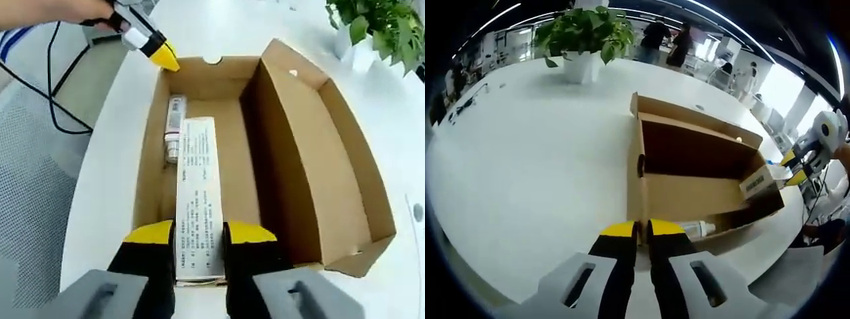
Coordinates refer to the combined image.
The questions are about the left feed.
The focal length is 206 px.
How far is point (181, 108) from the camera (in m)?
0.312
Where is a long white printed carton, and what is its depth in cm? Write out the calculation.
Pixel: (199, 175)
Edge pixels: (176, 202), (221, 200)
Apparent span = √((221 − 176)² + (202 − 200)²) = 45 px
Real span ≈ 2.9 cm
Distance from the camera = focal length × real span ÷ apparent span = 206 × 2.9 ÷ 45 = 13.3 cm
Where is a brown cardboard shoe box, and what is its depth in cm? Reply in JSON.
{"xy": [148, 158], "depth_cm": 21.4}
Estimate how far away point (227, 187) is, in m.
0.262
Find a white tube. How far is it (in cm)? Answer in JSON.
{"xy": [174, 123], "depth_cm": 29.5}
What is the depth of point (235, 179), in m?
0.268
